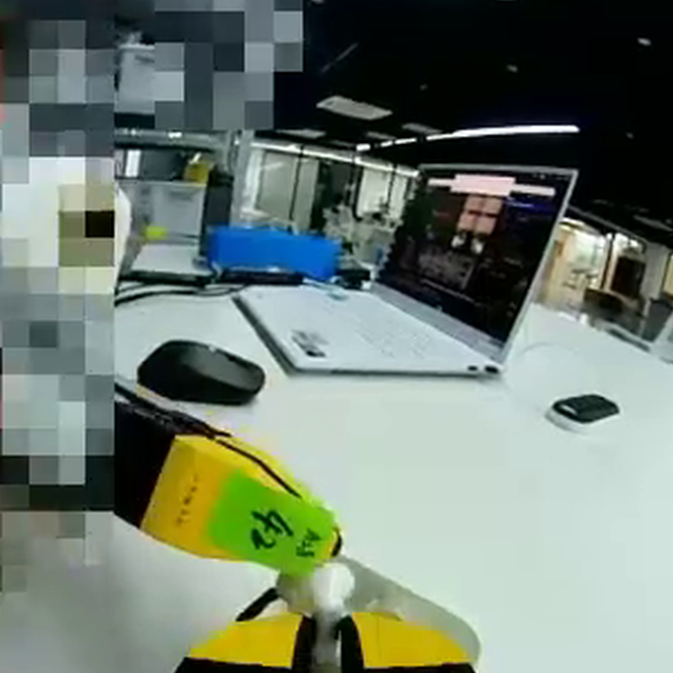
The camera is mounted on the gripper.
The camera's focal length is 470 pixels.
Question: Which direction, right or left, would you tug the laptop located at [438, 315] to get it farther from the middle of the image?
Answer: Right

Question: Is it correct to say that the black mouse sits nearer to the camera than the laptop?
Answer: Yes

Question: Someone directly in front of the camera, looking back at it, wants to face the black mouse. Should they turn right or left?
Answer: Right

Question: If the black mouse were slid straight toward the laptop, would it move left or right across the image?
Answer: Right

Question: Suppose the black mouse and the laptop were shifted, keeping their distances from the camera, so it looked straight through both. Which would be at the back, the black mouse or the laptop?
Answer: The laptop

